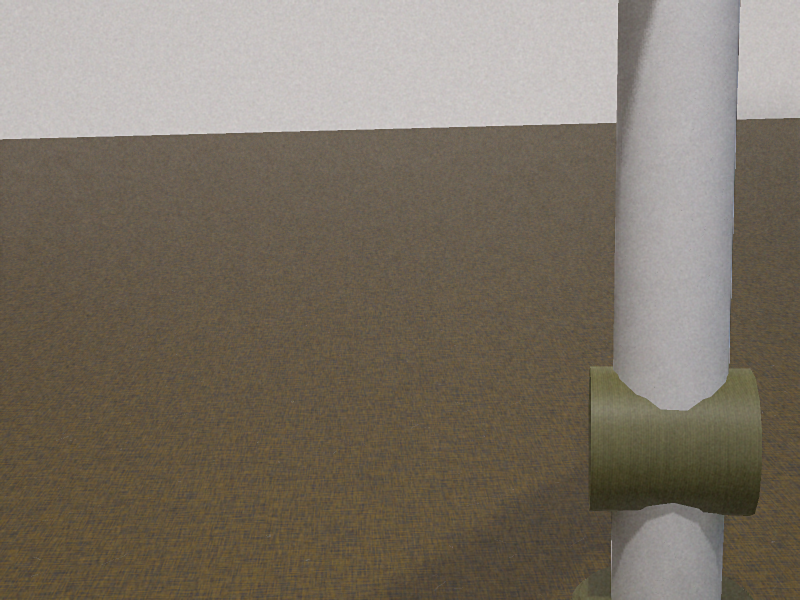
How far is the point at column 558, row 267 located from the point at column 658, row 596 (cm)? A rough figure will do. -> 111 centimetres
How far is the point at column 654, row 264 located from the point at column 199, row 300 (cm)? A rough figure will do. -> 103 centimetres
How far is the point at column 500, row 261 located from the point at column 341, row 193 (cm)? A rough figure will do. -> 91 centimetres
What's the camera depth reading for the point at column 487, row 229 (cm)? A rough figure will do. -> 201 centimetres
the camera and the point at column 654, row 264 more than 42 centimetres apart? -> Yes
How far into the scene is the point at column 500, row 261, counting from the camera (cm)? A rough figure will do. -> 171 centimetres
Depth of the point at column 658, row 596 from the viewer (cm)? A rough figure will do. -> 56 centimetres
